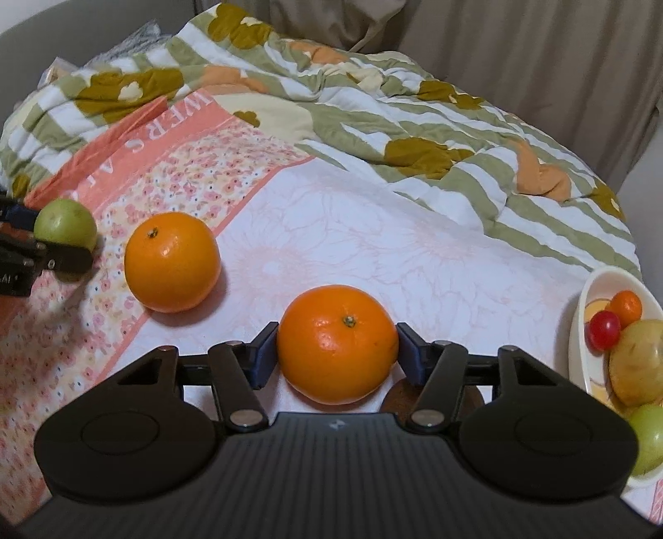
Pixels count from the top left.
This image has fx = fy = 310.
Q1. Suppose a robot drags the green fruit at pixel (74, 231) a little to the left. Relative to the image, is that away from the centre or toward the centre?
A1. away from the centre

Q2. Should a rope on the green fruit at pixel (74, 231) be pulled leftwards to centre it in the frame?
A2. no

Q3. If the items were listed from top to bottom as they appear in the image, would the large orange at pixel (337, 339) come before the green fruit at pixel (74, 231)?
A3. no

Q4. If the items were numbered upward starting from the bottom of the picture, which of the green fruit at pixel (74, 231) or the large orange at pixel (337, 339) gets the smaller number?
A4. the large orange

